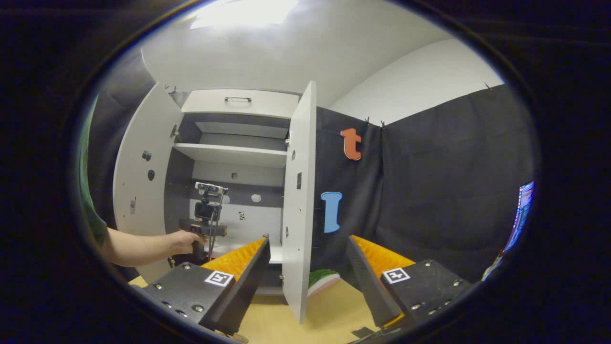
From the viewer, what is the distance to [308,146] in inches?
11.74

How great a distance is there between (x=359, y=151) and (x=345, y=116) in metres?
0.354

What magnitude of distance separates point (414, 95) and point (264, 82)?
2.035 meters

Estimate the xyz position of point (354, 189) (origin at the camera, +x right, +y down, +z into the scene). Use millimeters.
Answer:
(338, 109, 1000)

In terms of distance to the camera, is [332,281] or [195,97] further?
[332,281]

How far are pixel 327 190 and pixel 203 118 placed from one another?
32.32 inches

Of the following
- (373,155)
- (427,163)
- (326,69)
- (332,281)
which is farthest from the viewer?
(326,69)

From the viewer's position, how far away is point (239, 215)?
71.6 cm

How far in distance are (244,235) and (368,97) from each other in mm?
2063

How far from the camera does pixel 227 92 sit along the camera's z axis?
51.4 cm

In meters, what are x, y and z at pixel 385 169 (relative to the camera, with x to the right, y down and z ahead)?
(0.619, -0.052, 1.059)

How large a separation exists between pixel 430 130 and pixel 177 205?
1.548 m

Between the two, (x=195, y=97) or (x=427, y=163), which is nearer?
(x=195, y=97)

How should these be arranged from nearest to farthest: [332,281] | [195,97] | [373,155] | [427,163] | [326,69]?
1. [195,97]
2. [332,281]
3. [427,163]
4. [373,155]
5. [326,69]

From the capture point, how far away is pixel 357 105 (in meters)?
1.766

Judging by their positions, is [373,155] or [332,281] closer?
[332,281]

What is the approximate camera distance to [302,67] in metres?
1.610

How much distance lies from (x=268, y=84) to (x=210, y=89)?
1875 millimetres

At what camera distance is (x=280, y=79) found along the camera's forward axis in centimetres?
185.5

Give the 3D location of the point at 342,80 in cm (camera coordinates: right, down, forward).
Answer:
(56.5, -165.7, 185.7)

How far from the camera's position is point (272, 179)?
0.788 metres

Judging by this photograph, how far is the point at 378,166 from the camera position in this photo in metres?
1.057

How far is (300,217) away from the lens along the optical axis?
299 millimetres
